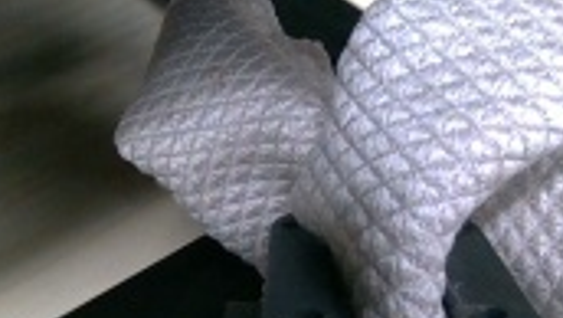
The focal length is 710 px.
(1) So is the spot at pixel (31,188) further from the camera than 23 cm, would you say? True or false?
Solution: False
(2) Please report the distance between the lens and the grey cloth seen at (466,106). Answer in centimeters.
Solution: Around 8.6 cm
(3) From where the camera stands, is the spot at pixel (90,260) or the spot at pixel (198,181) closer?
Solution: The spot at pixel (198,181)
